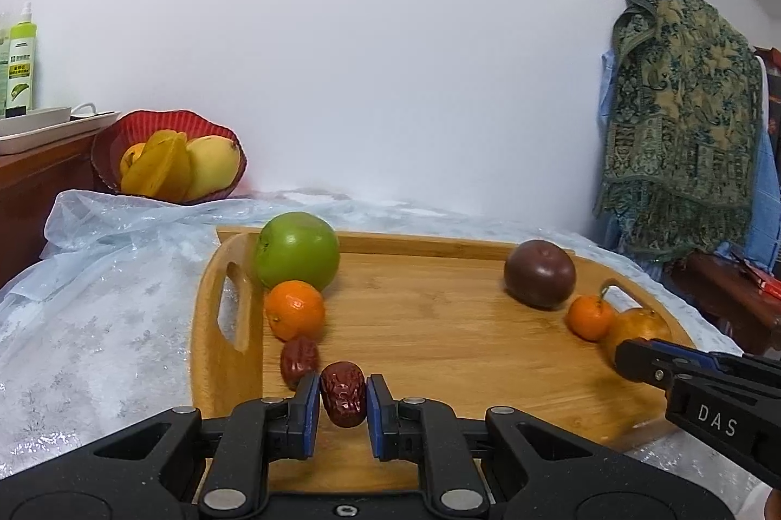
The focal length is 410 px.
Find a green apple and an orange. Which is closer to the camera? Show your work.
Green apple: pixel (298, 247), depth ≈ 25.5 cm
Orange: pixel (294, 311), depth ≈ 21.9 cm
Depths: 21.9 < 25.5
Closer: orange
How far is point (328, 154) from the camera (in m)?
0.659
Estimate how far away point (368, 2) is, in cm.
54.6
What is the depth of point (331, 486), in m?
0.135
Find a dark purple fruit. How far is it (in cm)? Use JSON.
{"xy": [343, 382], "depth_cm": 14.8}
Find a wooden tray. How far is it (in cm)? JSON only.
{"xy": [421, 311], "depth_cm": 28.6}
